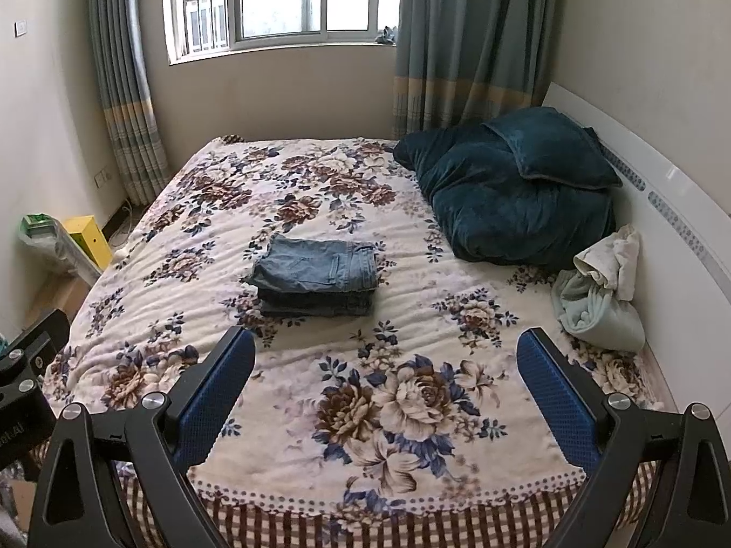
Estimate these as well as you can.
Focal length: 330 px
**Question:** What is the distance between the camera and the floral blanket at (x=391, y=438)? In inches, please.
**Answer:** 25 inches.

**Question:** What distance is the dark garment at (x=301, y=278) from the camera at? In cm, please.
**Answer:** 82 centimetres.

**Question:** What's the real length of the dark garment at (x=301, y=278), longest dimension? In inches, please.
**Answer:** 13 inches.

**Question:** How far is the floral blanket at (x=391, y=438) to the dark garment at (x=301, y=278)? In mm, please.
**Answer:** 446 millimetres.

